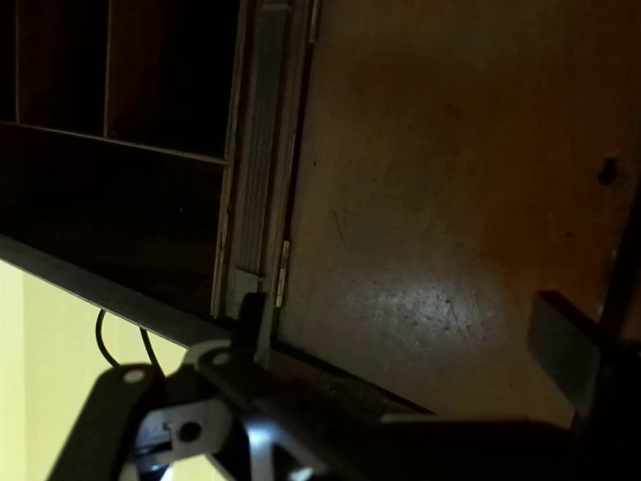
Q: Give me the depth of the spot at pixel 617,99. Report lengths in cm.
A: 17.0 centimetres
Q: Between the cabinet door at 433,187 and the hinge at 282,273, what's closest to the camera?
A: the cabinet door
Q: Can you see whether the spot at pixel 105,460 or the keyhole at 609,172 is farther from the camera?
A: the keyhole at 609,172
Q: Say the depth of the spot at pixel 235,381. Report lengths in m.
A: 0.105 metres
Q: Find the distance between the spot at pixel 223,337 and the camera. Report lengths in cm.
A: 28.2 centimetres
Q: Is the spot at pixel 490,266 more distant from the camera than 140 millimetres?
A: yes
